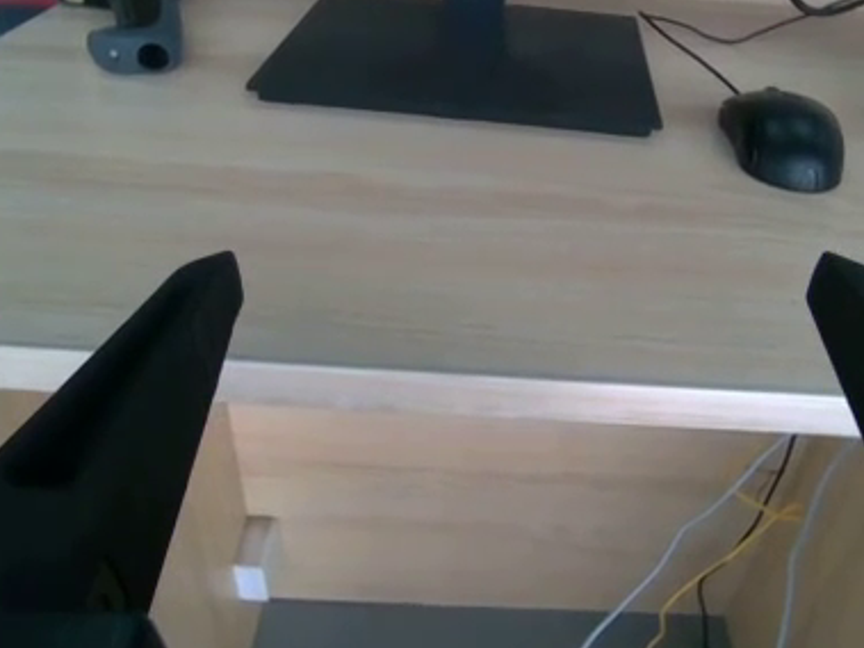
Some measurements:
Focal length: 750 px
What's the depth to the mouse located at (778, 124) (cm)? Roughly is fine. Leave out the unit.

38

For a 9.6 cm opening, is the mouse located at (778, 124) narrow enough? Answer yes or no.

yes

